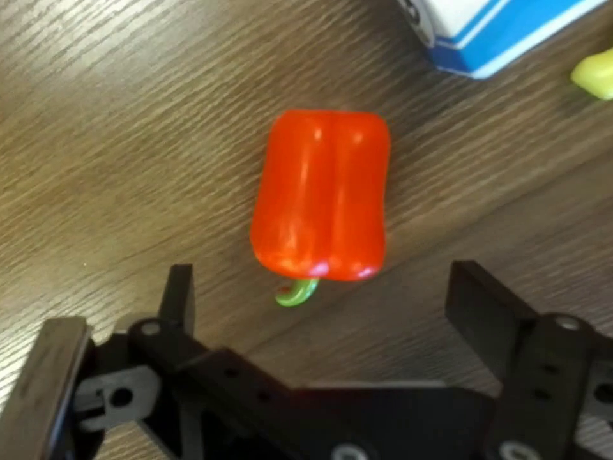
the little curly green stem at (300, 292) depth from viewpoint ... 21.1 cm
object width the orange pepper at (325, 192) ... 4.7 cm
the little curly green stem at (300, 292) to the orange pepper at (325, 192) dist ... 6.0 cm
